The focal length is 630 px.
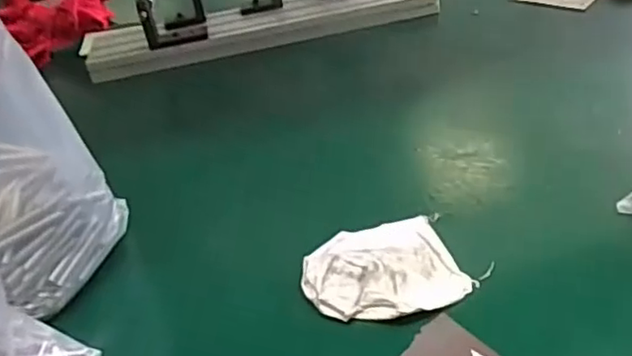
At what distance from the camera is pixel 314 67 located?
97.9 cm

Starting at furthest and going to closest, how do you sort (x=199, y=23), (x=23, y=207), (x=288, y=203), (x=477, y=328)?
(x=288, y=203) > (x=199, y=23) > (x=23, y=207) > (x=477, y=328)

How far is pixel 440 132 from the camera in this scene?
1.036m

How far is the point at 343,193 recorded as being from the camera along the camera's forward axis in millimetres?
1037

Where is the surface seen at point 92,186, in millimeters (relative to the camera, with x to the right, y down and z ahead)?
(-183, 7, 537)

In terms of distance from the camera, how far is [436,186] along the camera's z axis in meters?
1.051

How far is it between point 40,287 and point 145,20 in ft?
1.504

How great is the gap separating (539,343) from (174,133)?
647 millimetres

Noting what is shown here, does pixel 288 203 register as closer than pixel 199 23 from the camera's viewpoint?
No

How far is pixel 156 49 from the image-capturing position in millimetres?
888

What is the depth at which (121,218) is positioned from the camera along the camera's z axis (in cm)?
60.0

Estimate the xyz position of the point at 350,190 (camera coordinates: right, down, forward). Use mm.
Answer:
(58, 20, 1039)

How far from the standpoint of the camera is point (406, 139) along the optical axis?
103.5 cm

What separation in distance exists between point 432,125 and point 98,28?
1.852ft

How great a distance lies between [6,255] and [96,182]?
92 millimetres

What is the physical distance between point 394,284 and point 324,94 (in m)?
0.563

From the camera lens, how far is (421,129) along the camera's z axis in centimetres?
103.5

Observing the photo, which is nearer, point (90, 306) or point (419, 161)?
point (90, 306)

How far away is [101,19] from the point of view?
1.047m

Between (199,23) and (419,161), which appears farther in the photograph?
(419,161)

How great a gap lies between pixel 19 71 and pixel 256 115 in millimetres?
502

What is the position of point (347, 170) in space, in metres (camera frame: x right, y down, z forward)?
(0.052, -0.013, 1.031)

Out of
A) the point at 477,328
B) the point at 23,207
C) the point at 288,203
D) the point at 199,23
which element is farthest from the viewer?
the point at 288,203
